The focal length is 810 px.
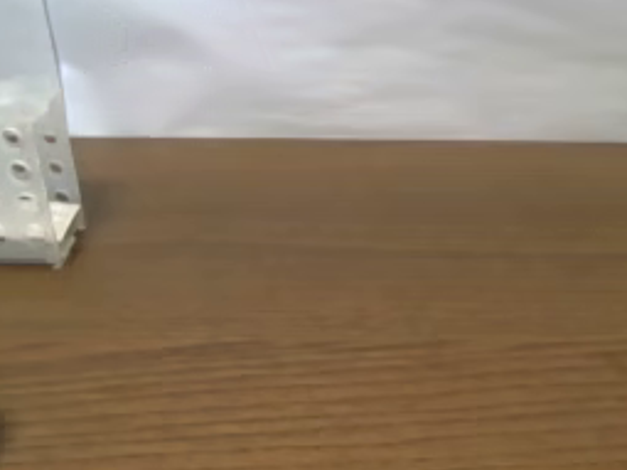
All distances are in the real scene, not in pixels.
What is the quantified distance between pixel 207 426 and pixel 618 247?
0.276m

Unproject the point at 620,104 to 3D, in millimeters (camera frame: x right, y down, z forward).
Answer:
(239, -101, 608)

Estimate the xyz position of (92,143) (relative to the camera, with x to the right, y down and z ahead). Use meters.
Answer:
(-0.164, -0.067, 0.632)

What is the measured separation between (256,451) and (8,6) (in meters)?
0.414

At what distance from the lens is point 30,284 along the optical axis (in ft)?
1.520

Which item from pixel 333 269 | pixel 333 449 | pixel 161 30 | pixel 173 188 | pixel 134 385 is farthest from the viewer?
pixel 161 30

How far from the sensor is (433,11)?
0.585 meters

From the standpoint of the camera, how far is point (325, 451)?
1.113 ft

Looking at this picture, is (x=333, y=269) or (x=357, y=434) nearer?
(x=357, y=434)

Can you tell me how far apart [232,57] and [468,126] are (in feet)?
0.611

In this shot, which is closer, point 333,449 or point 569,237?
point 333,449

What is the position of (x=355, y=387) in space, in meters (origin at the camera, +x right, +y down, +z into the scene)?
(0.021, 0.072, 0.376)

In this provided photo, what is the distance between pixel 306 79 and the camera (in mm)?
618

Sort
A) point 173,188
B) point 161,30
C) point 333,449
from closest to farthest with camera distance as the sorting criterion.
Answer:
point 333,449 < point 173,188 < point 161,30

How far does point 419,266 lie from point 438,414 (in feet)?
0.415

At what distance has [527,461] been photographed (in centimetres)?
32.9

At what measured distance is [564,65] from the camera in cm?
59.7

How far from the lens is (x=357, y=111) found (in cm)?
62.7

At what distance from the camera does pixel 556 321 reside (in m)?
0.416

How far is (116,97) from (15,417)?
32.6 centimetres

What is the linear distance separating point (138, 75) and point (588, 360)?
400 mm

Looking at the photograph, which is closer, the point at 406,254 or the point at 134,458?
the point at 134,458

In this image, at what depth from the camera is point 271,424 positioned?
1.168ft
